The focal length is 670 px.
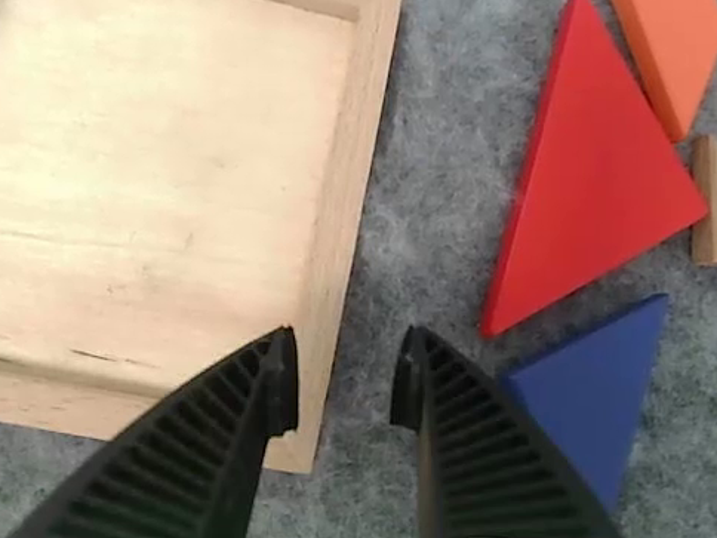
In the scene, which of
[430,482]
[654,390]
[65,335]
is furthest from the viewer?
[654,390]

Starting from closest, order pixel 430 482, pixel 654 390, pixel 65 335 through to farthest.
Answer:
pixel 430 482 < pixel 65 335 < pixel 654 390

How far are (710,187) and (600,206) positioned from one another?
1.26 inches

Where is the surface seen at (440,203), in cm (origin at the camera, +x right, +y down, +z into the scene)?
(2.1, -1.7, 17.4)

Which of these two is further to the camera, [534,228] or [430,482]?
[534,228]

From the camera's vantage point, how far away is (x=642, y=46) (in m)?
0.18

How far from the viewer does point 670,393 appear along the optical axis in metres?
0.18

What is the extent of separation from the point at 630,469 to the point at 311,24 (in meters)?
0.14

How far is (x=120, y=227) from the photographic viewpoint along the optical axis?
6.26 inches

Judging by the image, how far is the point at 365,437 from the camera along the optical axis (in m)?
0.17

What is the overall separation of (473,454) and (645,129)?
117mm

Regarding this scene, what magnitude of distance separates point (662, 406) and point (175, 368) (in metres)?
0.12

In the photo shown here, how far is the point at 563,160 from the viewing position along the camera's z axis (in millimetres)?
172

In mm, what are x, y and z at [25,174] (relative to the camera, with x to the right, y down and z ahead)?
(-79, -22, 156)

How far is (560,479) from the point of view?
0.299 ft

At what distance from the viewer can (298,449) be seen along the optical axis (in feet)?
0.52

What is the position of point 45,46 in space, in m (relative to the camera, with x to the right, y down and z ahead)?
(-0.076, -0.054, 0.160)

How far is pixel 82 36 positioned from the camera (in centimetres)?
16.2

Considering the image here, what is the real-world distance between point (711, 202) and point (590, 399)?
0.204ft

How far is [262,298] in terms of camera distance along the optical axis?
164 millimetres

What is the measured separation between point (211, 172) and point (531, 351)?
9.3 cm

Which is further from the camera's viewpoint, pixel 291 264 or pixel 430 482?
pixel 291 264
